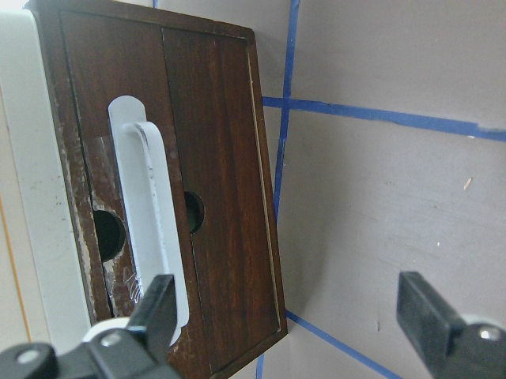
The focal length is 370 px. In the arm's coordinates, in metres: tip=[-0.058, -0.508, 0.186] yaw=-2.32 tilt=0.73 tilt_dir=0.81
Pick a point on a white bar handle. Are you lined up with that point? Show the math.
White bar handle: pixel (151, 221)
Going straight down, the gripper lands at: (433, 200)
Gap right in the picture ~ -0.150 m
Gap up in the picture ~ -0.010 m
Picture right, in the arm's axes = (cos(yaw), sin(yaw)) = (cos(-2.32), sin(-2.32)) = (-0.681, -0.732)
Picture up, in the arm's axes = (-sin(yaw), cos(yaw)) = (0.732, -0.681)
Move = gap right * picture right + gap up * picture up = -0.150 * (-0.681, -0.732) + (-0.010) * (0.732, -0.681) = (0.095, 0.117) m
Target = tip + move = (-0.058, -0.508) + (0.095, 0.117) = (0.037, -0.391) m
Length of the move = sqrt(0.095**2 + 0.117**2) = 0.151 m
Lined up (within 0.02 m)? 0.151 >= 0.02, so no
